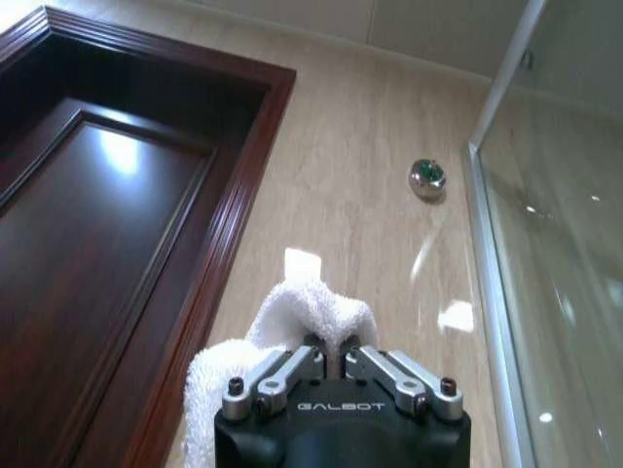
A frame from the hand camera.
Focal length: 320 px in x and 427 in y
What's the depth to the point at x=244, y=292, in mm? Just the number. 587
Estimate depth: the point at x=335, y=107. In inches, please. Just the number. 36.0
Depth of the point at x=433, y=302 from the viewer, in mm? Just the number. 607
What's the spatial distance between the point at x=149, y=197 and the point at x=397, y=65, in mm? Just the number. 835
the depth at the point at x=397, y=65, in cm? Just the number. 106.9
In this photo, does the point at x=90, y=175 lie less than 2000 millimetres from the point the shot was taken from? Yes
